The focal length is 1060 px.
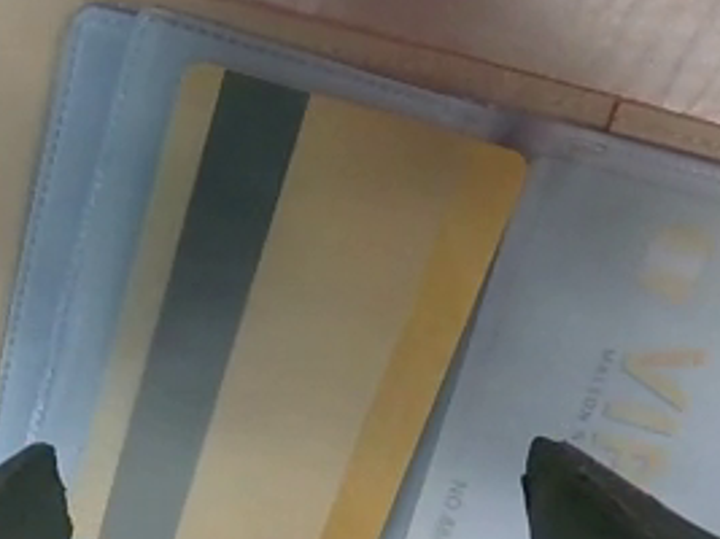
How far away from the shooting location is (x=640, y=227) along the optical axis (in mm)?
176

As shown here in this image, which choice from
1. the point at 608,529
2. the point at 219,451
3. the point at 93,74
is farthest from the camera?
the point at 219,451

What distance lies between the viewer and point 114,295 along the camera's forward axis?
6.62 inches

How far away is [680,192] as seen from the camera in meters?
0.174

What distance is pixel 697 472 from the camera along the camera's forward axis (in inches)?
7.34

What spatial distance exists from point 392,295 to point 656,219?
45 millimetres

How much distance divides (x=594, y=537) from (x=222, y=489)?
0.277 ft

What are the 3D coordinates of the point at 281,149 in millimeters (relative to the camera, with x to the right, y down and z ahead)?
(-12, -19, 164)

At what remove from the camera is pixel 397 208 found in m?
0.169

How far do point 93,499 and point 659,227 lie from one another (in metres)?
0.107

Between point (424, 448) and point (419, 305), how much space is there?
1.12 inches

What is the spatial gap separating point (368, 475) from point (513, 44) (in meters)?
0.078

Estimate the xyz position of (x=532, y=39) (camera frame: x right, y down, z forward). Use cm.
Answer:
(2.8, -3.7, 17.3)

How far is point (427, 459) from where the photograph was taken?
7.37 inches

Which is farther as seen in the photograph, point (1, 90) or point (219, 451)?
point (219, 451)

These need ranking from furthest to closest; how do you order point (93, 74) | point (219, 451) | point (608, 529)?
point (219, 451)
point (93, 74)
point (608, 529)

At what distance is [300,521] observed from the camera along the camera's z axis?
187 millimetres

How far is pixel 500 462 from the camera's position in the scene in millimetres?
187

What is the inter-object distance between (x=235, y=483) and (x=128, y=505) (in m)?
0.019

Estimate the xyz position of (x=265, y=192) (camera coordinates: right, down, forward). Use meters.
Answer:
(-0.015, -0.012, 0.166)

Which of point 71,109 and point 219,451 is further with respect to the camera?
point 219,451

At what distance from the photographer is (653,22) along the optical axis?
0.561 ft
